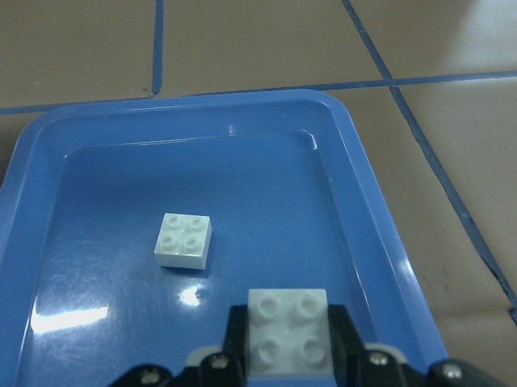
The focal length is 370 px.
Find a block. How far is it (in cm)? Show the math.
Position in the image: (183, 237)
Opposite edges: (180, 267), (185, 215)
Size in pixels = sqrt((185 - 180)^2 + (267 - 215)^2) = 52 px
Physical size: about 3.6 cm
Depth = focal length * physical size / size in pixels = 370 * 3.6 / 52 = 25.6 cm
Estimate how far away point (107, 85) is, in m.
0.38
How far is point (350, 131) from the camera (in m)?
0.30
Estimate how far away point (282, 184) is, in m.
0.30
